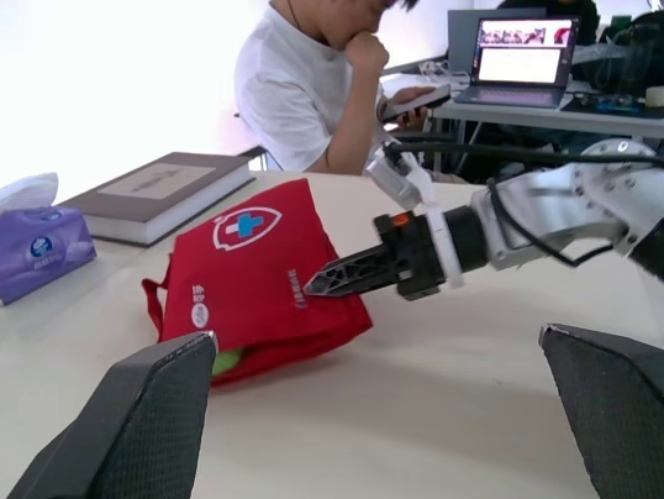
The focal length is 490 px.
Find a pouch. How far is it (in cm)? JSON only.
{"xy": [248, 266], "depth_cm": 37.6}
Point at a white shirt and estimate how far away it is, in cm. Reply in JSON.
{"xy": [309, 87], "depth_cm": 98.6}
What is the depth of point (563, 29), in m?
1.348
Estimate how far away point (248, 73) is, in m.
0.950
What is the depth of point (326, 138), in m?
0.972
